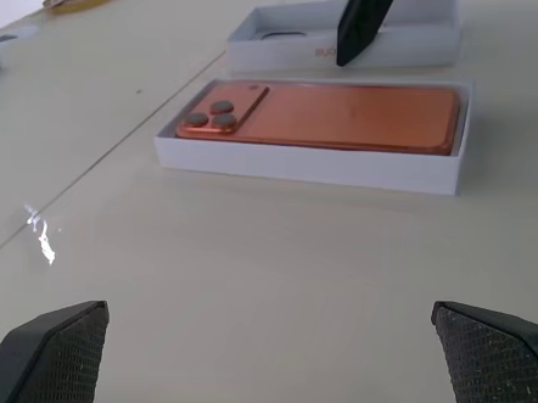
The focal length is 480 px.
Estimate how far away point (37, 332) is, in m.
0.075
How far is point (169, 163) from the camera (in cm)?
30.8
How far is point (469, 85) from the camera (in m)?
0.279
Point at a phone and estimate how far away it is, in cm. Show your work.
Pixel: (401, 119)
Edges: (189, 112), (458, 121)
Size in the image = sqrt((458 - 189)**2 + (121 - 112)**2) = 269 px
Real size ~ 16.0 cm
Distance = focal length * real size / size in the image = 480 * 16.0 / 269 = 28.6 cm
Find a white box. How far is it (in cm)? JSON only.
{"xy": [430, 174], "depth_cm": 23.7}
